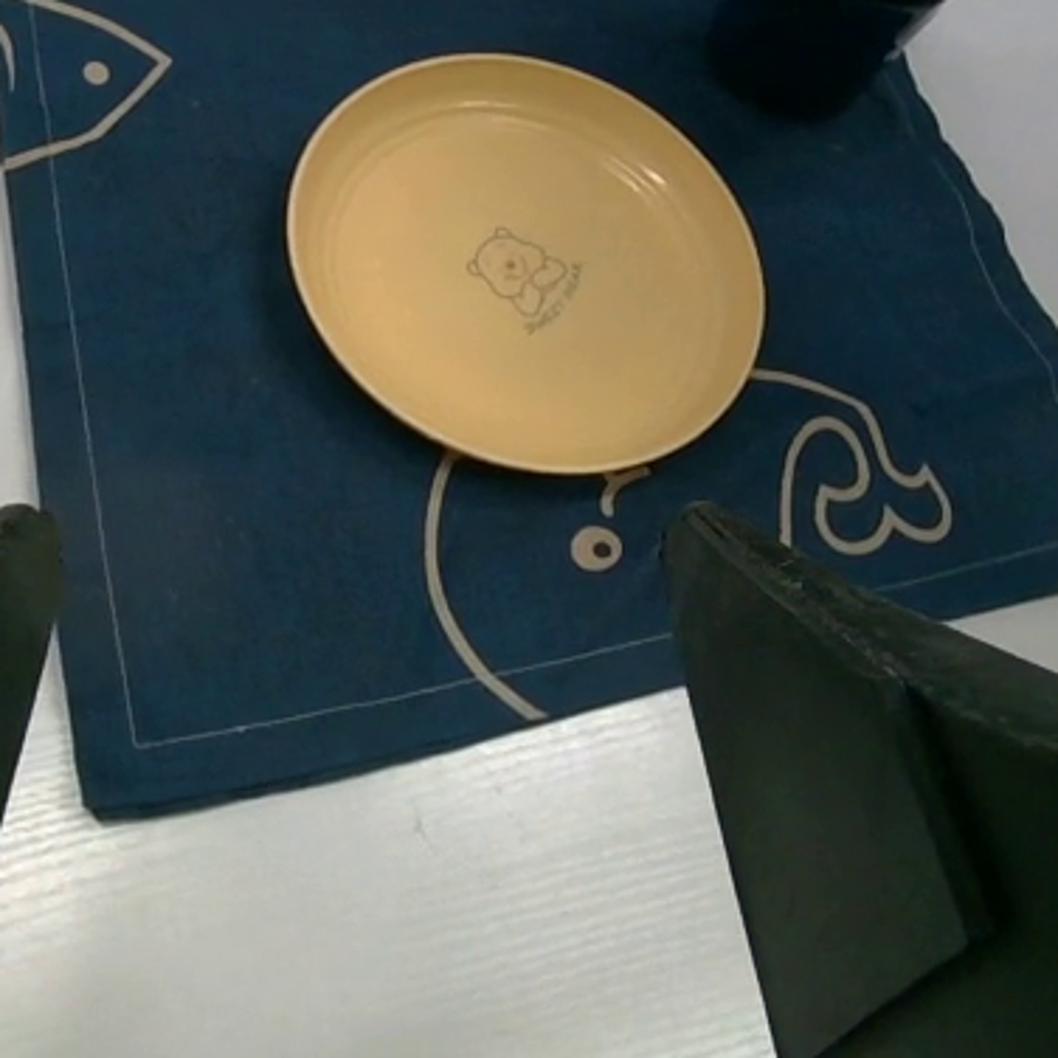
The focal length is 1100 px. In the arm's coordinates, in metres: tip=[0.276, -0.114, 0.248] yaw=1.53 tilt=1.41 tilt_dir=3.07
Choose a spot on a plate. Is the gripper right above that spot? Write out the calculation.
Plate: pixel (524, 257)
Where the gripper would land: (243, 805)
Offset right in the picture ≈ 0.102 m
Offset up in the picture ≈ 0.222 m
Picture right, in the arm's axes = (cos(yaw), sin(yaw)) = (cos(1.53), sin(1.53)) = (0.041, 0.999)
Picture up, in the arm's axes = (-sin(yaw), cos(yaw)) = (-0.999, 0.041)
Move = offset right × picture right + offset up × picture up = 0.102 × (0.041, 0.999) + 0.222 × (-0.999, 0.041) = (-0.218, 0.111) m
Target = tip + move = (0.276, -0.114) + (-0.218, 0.111) = (0.058, -0.003) m
Length of the move = √((-0.218)² + 0.111²) = 0.245 m
Lined up (within 0.02 m)? 0.245 ≥ 0.02, so no
